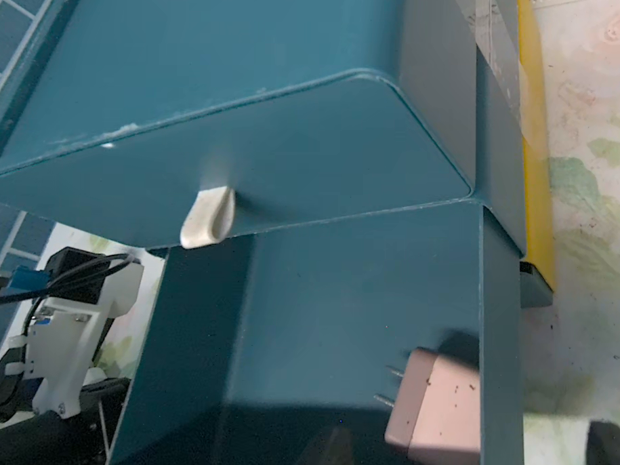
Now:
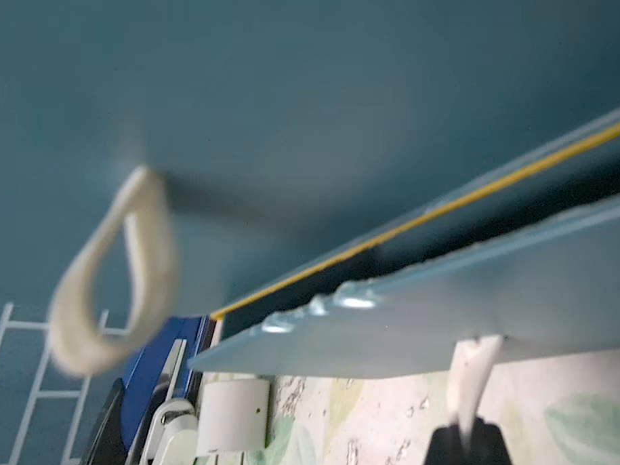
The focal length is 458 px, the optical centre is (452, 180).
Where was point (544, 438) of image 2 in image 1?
hidden
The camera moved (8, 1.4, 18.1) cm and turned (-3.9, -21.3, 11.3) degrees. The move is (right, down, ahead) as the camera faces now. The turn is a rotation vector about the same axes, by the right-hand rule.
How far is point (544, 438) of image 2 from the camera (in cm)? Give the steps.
Match in image 1: hidden, so can't triangulate
Depth ≈ 13.3 cm
